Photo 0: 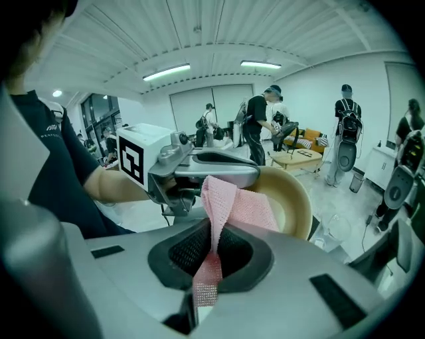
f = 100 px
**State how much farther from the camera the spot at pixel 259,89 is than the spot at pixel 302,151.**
1.9m

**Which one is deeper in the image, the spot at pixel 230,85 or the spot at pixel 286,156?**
The spot at pixel 230,85

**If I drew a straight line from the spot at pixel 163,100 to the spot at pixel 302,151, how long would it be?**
4.8m

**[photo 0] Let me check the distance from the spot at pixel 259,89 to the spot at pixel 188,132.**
3.6m

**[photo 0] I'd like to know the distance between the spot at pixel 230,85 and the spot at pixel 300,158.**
4.0m

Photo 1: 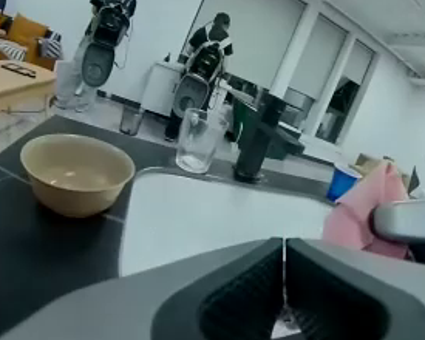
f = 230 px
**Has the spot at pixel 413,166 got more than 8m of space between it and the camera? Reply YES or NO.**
NO

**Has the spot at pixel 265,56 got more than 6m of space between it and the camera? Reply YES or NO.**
NO

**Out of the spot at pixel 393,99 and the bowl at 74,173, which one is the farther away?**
The spot at pixel 393,99

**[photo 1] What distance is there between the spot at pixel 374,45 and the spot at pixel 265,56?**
2.3m

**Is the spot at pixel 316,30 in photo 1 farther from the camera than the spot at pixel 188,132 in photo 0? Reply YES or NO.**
NO

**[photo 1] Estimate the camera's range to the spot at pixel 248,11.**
3.0m

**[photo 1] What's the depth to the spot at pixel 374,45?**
3.3m

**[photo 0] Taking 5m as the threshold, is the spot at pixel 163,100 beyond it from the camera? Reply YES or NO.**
NO

